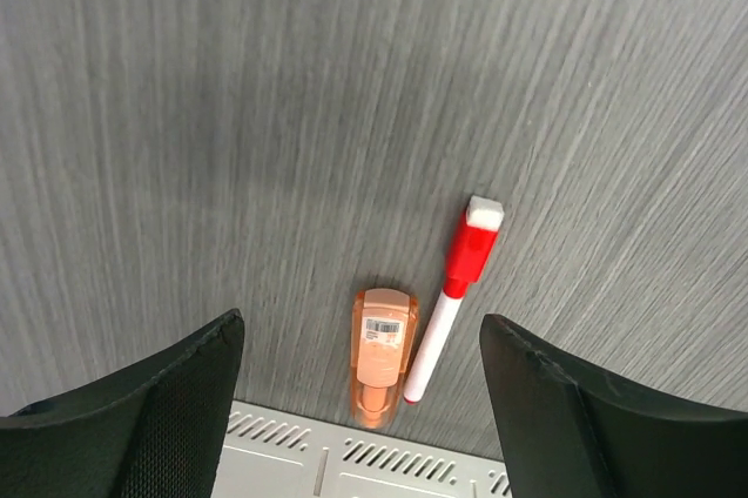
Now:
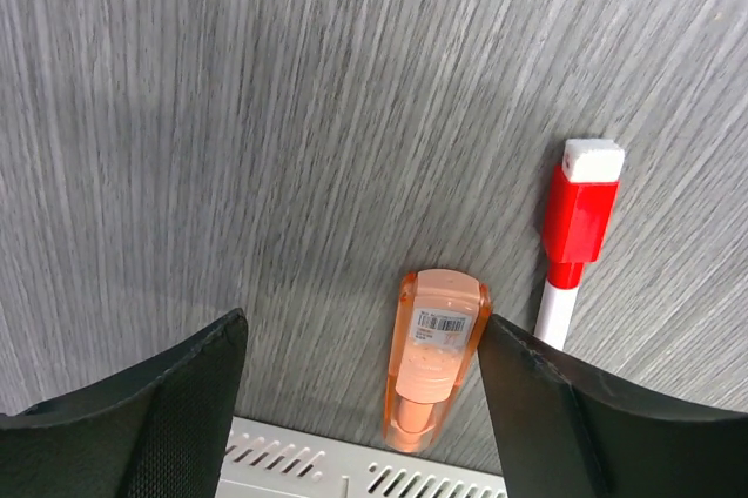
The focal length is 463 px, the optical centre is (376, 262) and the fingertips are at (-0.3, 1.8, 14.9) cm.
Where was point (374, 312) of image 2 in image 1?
[336, 320]
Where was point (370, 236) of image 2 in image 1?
[326, 266]
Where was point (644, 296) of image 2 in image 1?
[531, 304]
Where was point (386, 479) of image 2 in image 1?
[359, 451]
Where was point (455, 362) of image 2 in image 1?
[396, 355]
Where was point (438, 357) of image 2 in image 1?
[384, 352]
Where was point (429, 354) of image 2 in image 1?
[377, 349]
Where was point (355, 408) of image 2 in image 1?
[331, 394]
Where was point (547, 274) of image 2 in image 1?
[443, 287]
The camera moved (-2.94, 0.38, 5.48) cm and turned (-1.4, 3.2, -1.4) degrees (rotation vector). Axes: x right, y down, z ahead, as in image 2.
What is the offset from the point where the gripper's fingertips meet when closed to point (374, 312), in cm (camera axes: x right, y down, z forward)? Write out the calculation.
Same point in image 1: (336, 320)
Lens distortion: small
With the camera's turn undone = (336, 320) rotated by (1.4, -3.2, 1.4) degrees = (309, 308)
Disparity in x = 309 − 374 = -65 px
Pixels from centre = 309 − 376 = -67 px
Depth = (focal length × move right − pixels from centre × move ahead) ÷ disparity = (463 × (-2.94) − (-67) × 5.48) ÷ (-65) = (-1361.22 − (-367.16)) ÷ (-65) = -994.06 ÷ (-65) = 15.3 cm
Right of the camera = (x − centre x) × depth ÷ focal length = (374 − 376) × 15.3 ÷ 463 = -0.1 cm
Down from the camera = (y − centre y) × depth ÷ focal length = (312 − 262) × 15.3 ÷ 463 = 1.7 cm
Offset = (right, down, depth) − fingertips = (-0.1, 1.7, 15.3) − (-0.3, 1.8, 14.9) = (0.2, -0.1, 0.4) cm
Would closing now pinch that exact spot? yes
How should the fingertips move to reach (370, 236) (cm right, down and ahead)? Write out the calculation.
Same point in image 1: (326, 266)
Lens distortion: small
With the camera's turn undone = (326, 266) rotated by (1.4, -3.2, 1.4) degrees = (300, 253)
Disparity in x = 300 − 370 = -70 px
Pixels from centre = 300 − 376 = -76 px
Depth = (focal length × move right − pixels from centre × move ahead) ÷ disparity = (463 × (-2.94) − (-76) × 5.48) ÷ (-70) = (-1361.22 − (-416.48)) ÷ (-70) = -944.74 ÷ (-70) = 13.5 cm
Right of the camera = (x − centre x) × depth ÷ focal length = (370 − 376) × 13.5 ÷ 463 = -0.2 cm
Down from the camera = (y − centre y) × depth ÷ focal length = (236 − 262) × 13.5 ÷ 463 = -0.8 cm
Offset = (right, down, depth) − fingertips = (-0.2, -0.8, 13.5) − (-0.3, 1.8, 14.9) = (0.1, -2.6, -1.4) cm
Would closing now pinch that exact spot? no
